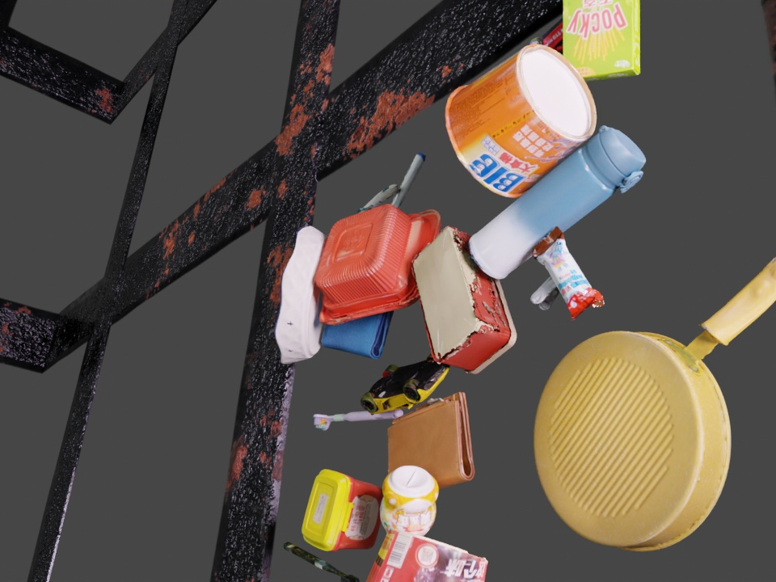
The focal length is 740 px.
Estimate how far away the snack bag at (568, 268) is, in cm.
79.9
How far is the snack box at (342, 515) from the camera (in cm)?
92.2
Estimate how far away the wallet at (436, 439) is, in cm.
88.7
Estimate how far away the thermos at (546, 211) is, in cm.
83.2
